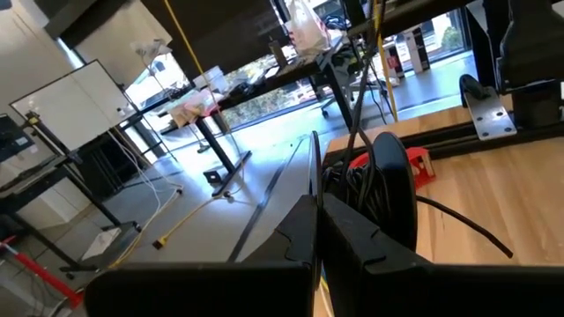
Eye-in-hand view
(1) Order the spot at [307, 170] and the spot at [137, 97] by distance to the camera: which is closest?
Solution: The spot at [307, 170].
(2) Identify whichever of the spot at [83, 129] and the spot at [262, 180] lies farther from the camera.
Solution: The spot at [83, 129].
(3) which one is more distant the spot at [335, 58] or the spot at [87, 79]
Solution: The spot at [87, 79].
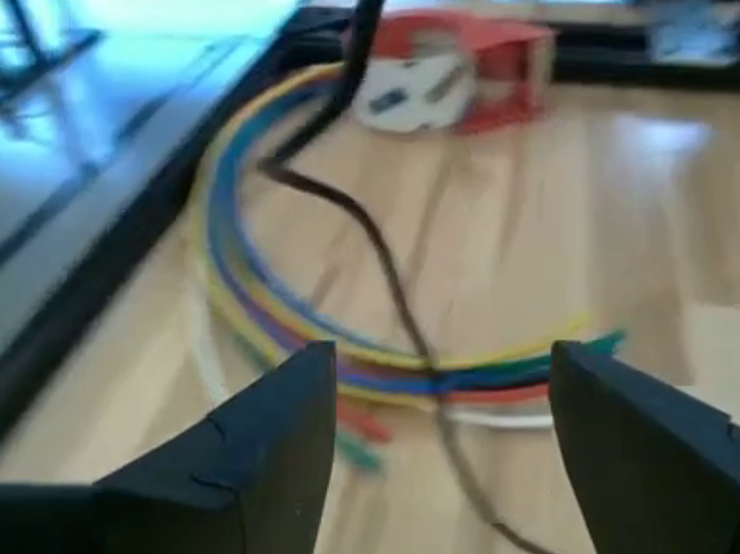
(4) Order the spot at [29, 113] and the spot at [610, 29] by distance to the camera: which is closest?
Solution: The spot at [610, 29].
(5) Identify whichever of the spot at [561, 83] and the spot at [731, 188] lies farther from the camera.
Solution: The spot at [561, 83].
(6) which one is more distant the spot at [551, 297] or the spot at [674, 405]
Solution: The spot at [551, 297].
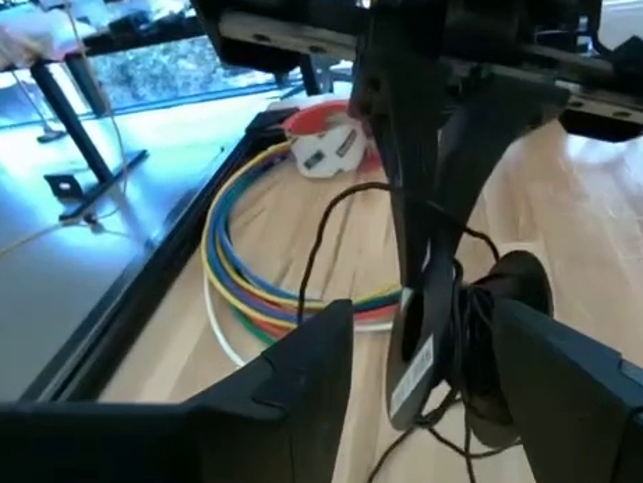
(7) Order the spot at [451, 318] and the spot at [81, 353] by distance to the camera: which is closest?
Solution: The spot at [451, 318].
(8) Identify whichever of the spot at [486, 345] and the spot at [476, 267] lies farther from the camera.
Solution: The spot at [476, 267].
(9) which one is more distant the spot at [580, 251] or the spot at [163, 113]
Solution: The spot at [163, 113].
